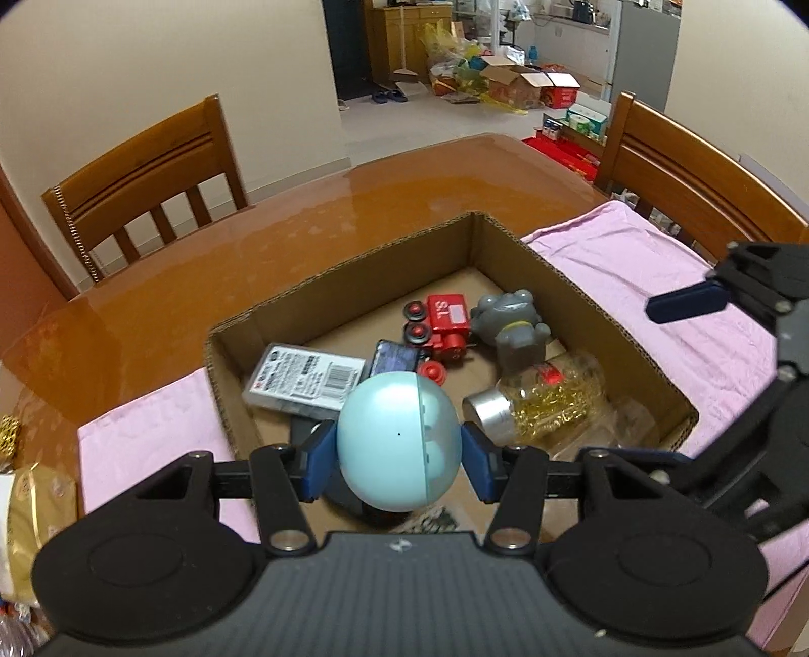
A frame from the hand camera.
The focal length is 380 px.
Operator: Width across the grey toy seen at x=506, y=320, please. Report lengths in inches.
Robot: 1.8 inches
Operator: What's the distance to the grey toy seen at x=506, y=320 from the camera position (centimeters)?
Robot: 25.9 centimeters
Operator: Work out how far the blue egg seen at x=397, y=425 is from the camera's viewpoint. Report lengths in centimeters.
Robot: 13.6 centimeters
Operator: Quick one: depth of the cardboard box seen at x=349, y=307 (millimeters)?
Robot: 309 millimeters
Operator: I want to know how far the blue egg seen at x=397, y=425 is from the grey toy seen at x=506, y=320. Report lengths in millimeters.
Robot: 151 millimeters
